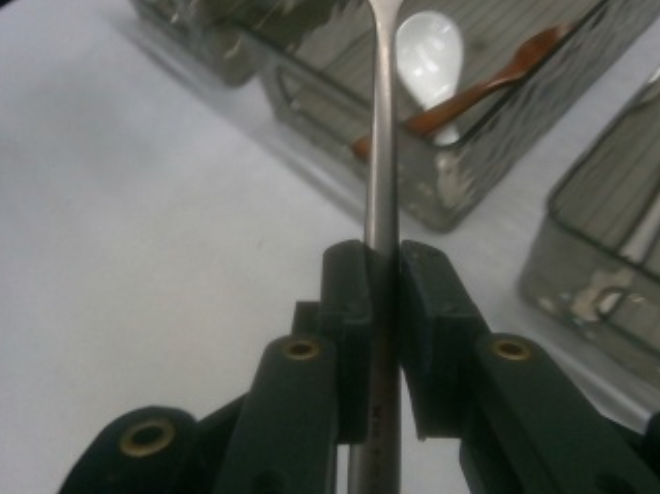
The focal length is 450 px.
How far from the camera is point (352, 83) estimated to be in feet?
1.006

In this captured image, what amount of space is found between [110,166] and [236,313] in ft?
0.506

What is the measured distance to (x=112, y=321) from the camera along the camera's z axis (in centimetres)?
26.2

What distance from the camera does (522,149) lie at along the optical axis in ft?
0.806

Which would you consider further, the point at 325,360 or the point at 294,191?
the point at 294,191

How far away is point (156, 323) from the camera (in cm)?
25.5

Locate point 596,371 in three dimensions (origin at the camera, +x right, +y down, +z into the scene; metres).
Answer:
(0.122, 0.057, 0.201)

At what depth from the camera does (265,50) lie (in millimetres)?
232

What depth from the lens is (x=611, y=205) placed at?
233mm

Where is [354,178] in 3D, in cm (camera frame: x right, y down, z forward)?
(1.5, -4.1, 27.3)

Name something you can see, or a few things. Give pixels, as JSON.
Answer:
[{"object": "metal fork", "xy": [379, 153]}]

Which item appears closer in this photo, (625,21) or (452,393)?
(452,393)

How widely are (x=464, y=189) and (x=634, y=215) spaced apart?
0.310 ft

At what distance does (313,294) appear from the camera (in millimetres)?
245

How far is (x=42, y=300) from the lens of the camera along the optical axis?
0.277m

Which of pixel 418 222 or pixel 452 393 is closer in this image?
pixel 452 393

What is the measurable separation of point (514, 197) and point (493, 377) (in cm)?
20.7

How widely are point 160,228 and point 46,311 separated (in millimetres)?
82
